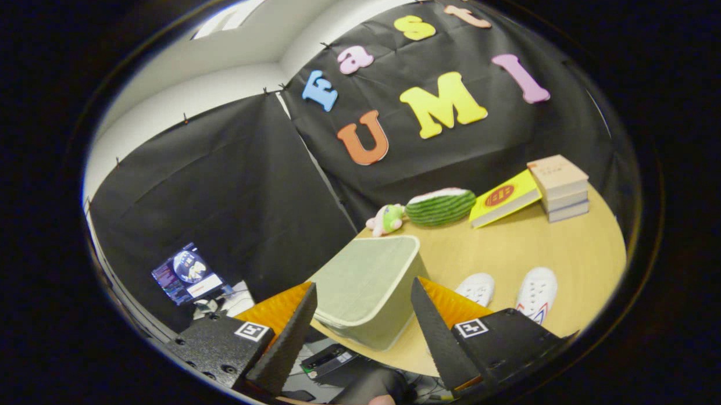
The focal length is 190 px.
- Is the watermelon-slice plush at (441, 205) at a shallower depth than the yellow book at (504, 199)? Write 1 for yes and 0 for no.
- 0
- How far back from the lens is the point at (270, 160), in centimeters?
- 127.4 centimeters
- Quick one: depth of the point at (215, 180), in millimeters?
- 1044 millimeters
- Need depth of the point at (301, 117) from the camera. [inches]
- 54.6 inches
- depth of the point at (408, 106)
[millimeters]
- 848 millimeters
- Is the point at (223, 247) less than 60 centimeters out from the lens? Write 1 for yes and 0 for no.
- 0
